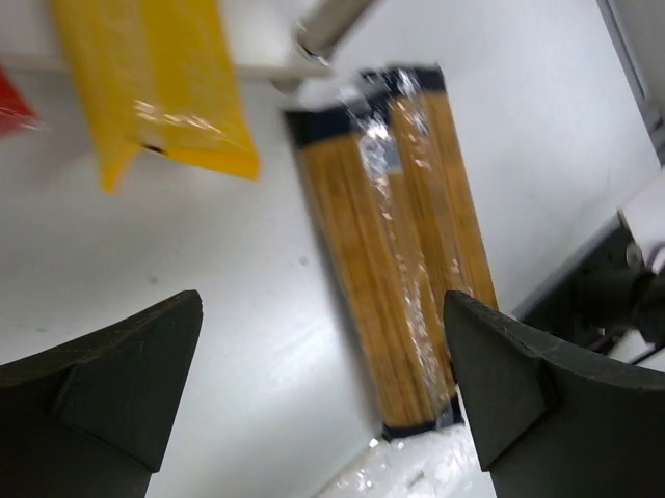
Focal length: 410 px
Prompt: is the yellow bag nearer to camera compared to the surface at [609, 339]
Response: Yep.

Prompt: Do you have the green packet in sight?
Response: Nope.

